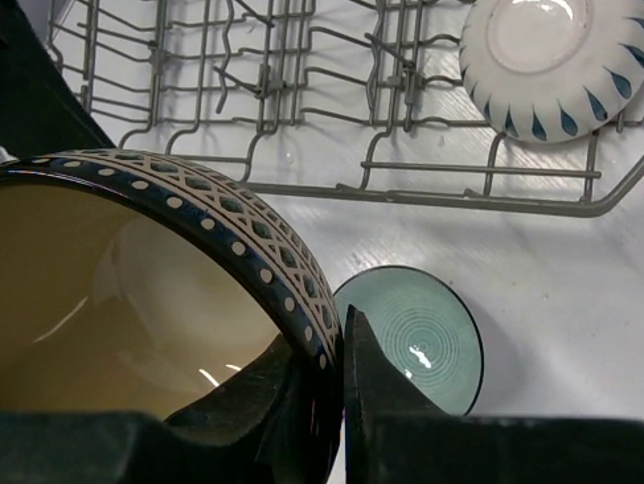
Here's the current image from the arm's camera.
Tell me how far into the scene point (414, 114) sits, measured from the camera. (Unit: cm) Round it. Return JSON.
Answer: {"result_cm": 39}
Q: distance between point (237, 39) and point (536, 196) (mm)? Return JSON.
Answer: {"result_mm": 293}
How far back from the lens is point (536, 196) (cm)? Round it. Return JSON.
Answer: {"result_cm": 34}
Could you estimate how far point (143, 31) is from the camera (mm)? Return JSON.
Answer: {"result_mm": 524}
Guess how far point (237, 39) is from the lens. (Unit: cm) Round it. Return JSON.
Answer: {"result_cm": 47}
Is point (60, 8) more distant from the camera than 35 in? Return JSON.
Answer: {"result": false}
